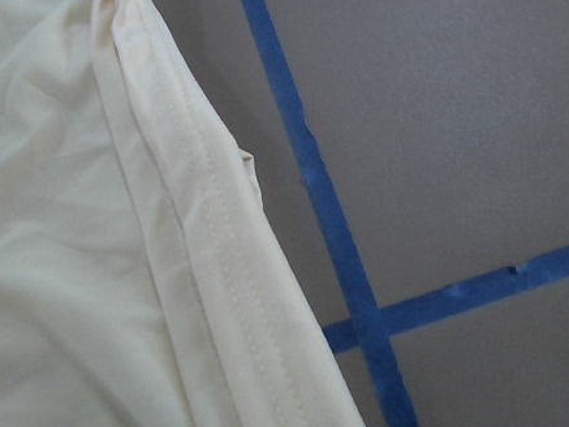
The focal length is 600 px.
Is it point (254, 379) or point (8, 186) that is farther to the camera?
point (8, 186)

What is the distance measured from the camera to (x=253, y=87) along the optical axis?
0.824ft

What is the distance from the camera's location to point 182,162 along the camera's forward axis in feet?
0.752

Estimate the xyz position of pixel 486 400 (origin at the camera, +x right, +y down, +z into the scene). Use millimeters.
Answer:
(63, 59, 188)

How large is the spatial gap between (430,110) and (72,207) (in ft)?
0.486

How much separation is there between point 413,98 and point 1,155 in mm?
175

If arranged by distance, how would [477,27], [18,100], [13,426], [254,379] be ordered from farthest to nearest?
[18,100] > [477,27] > [13,426] > [254,379]

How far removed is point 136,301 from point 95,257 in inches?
1.09

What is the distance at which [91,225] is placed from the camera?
0.243 meters

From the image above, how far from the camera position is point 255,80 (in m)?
0.252

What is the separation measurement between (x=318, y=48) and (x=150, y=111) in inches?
2.92

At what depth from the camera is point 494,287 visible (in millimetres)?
201

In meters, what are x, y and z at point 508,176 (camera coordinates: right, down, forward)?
(0.081, -0.013, 0.214)

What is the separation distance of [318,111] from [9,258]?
0.135m

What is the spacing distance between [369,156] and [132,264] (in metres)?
0.099

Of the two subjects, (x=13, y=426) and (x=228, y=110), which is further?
(x=228, y=110)

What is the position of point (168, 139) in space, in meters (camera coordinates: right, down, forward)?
(-0.045, -0.029, 0.235)

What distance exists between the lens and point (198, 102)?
238mm

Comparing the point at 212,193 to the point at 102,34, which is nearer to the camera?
the point at 212,193

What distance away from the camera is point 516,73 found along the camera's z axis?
0.229 m

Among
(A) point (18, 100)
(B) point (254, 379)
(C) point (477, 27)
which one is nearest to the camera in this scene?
(B) point (254, 379)

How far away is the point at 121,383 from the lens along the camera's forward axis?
209 mm

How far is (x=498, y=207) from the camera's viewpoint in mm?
211
